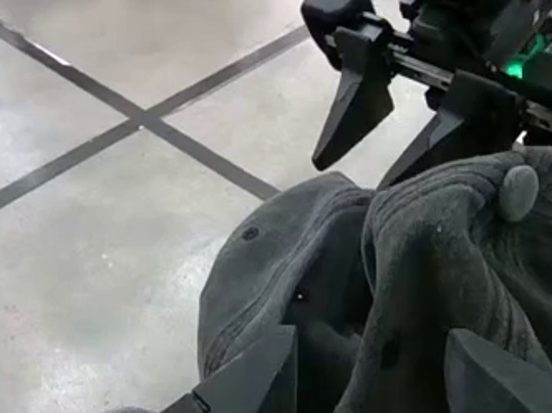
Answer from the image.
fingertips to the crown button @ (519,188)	8cm
